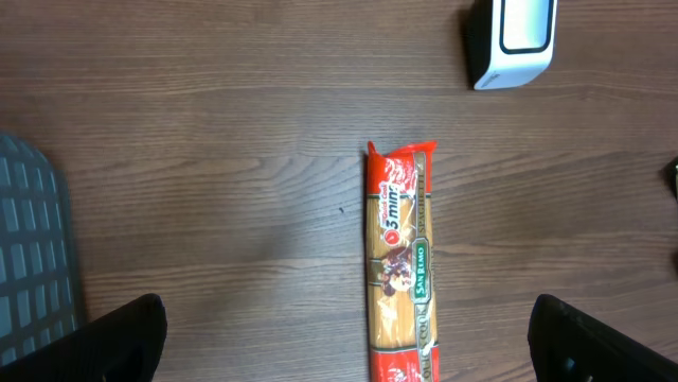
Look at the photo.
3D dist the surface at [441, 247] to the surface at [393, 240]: 8.6 cm
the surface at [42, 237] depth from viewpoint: 30.1 cm
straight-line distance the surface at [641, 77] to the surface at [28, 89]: 84.0 cm
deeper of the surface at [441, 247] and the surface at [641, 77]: The surface at [641, 77]
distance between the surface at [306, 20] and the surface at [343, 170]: 20.1 cm
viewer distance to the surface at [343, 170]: 43.9 cm
